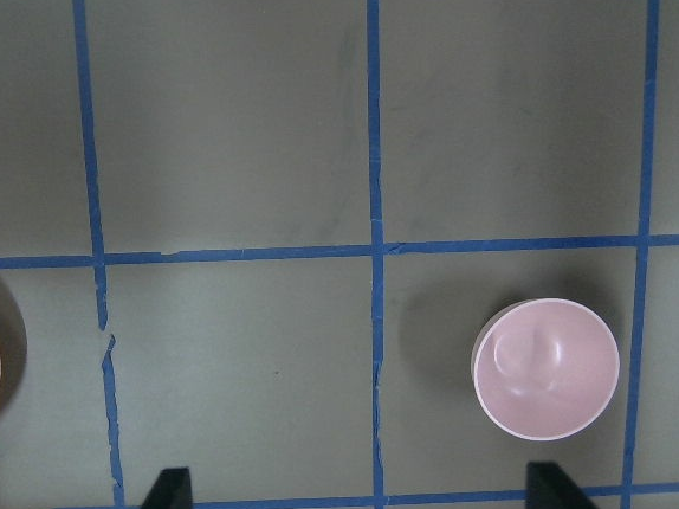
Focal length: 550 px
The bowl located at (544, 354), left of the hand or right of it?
Right.
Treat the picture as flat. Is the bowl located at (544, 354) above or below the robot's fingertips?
Above.
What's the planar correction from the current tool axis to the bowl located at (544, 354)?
Right by 192 millimeters, then down by 44 millimeters.
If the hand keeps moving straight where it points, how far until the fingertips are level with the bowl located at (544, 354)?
332 millimeters.
